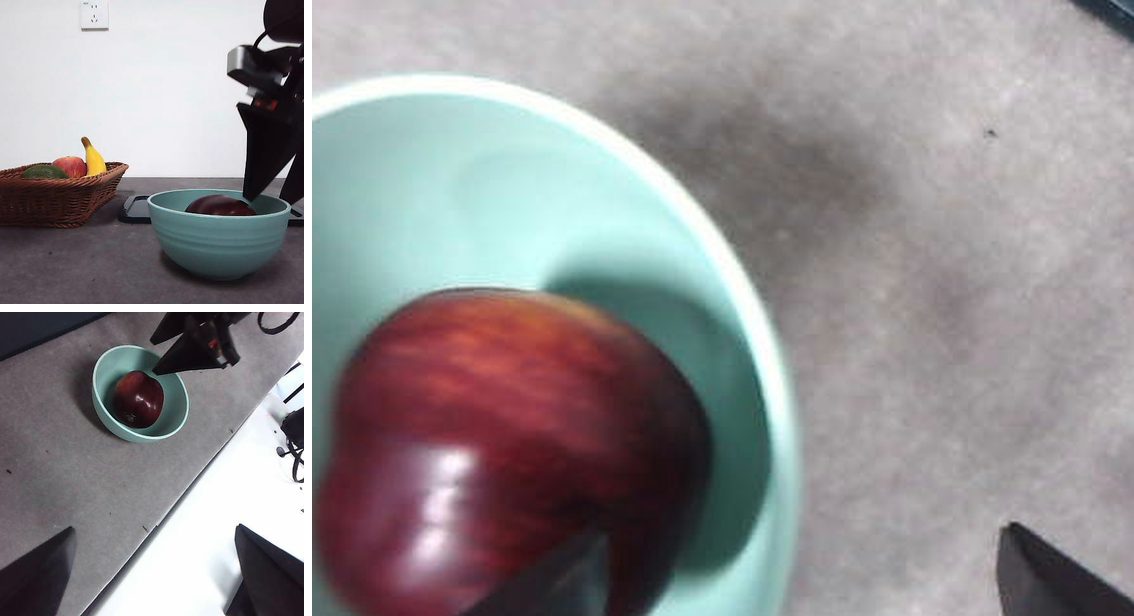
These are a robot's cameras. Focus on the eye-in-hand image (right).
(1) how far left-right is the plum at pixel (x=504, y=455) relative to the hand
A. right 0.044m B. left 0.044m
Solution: B.
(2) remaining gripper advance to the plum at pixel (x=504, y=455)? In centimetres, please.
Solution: 0.9cm
